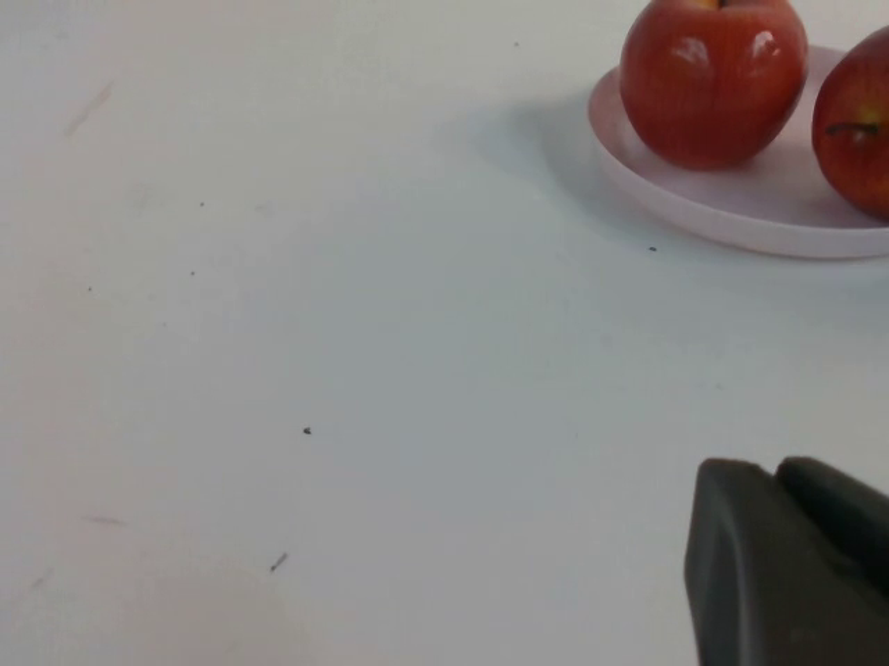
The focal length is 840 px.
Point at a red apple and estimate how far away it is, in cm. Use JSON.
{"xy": [850, 124], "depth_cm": 33.3}
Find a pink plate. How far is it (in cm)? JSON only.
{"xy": [773, 204], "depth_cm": 37.2}
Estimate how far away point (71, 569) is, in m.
0.246
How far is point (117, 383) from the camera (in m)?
0.304
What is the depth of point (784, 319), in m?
0.316
